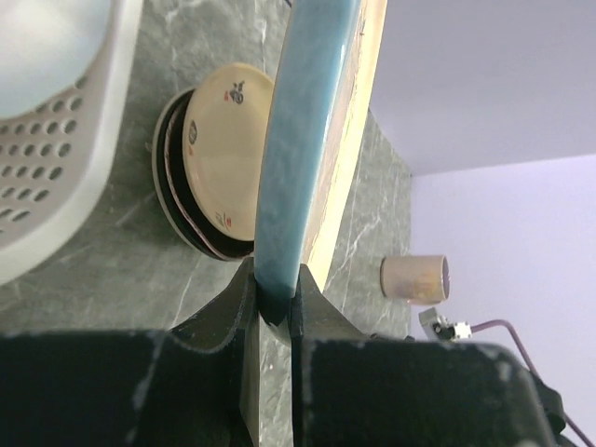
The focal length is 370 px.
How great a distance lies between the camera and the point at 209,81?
27.2cm

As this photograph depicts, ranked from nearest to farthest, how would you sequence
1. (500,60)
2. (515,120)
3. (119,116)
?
1. (119,116)
2. (500,60)
3. (515,120)

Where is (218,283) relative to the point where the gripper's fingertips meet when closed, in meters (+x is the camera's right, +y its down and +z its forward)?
(-0.066, 0.035, 0.184)

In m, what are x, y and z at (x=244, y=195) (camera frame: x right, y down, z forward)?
(-0.049, -0.029, 0.341)

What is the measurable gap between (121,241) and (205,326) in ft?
0.66

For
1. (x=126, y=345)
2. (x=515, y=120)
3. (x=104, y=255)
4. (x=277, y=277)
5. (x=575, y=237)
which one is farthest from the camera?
(x=575, y=237)

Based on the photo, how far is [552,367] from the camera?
768mm

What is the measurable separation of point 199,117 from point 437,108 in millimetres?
572

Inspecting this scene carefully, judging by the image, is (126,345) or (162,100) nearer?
(126,345)

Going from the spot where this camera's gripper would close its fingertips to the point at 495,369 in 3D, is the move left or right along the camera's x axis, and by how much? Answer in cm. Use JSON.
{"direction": "right", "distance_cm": 2.4}

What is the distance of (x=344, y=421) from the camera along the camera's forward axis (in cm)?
3.0

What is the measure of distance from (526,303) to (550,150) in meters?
0.35

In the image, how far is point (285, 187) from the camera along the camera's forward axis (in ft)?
0.30

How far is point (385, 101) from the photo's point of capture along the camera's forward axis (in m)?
0.70

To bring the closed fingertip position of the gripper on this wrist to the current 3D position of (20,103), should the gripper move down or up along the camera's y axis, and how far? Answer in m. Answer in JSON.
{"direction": "up", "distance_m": 0.062}

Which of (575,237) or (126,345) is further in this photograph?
(575,237)

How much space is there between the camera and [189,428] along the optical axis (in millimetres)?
40

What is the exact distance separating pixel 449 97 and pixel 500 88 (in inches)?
3.28

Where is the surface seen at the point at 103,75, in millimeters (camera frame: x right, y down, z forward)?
(-86, -67, 162)

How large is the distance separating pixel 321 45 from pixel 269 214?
42 mm

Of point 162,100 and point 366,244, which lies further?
point 366,244

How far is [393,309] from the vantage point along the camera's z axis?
775 mm

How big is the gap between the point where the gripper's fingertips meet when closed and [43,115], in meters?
0.14

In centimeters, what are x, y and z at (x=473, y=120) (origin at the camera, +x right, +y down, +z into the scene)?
(35.7, -21.3, 73.0)

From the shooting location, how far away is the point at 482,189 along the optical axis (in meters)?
0.92

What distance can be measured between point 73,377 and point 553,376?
0.97 metres

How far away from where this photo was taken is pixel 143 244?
270mm
